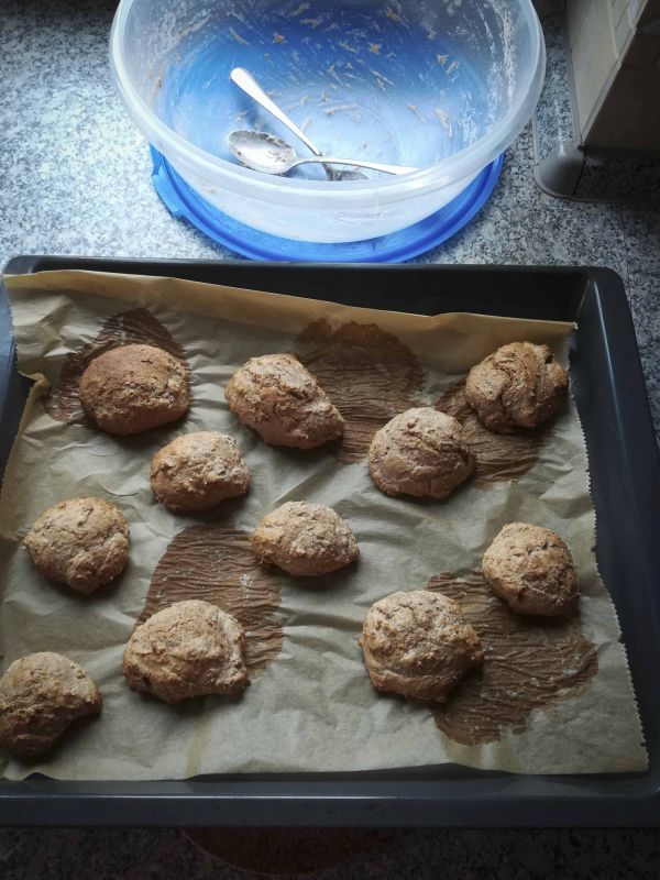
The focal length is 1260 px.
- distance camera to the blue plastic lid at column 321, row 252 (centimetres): 104.9
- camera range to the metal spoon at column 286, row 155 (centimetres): 104.7
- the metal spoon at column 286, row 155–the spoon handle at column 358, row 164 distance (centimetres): 7.0
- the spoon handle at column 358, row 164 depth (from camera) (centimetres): 101.3
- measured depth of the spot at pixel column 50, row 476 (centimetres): 93.0
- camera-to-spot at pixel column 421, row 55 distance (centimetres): 107.1
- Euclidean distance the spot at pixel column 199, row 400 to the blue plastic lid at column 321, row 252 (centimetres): 17.6
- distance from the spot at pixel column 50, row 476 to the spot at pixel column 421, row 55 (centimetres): 47.7
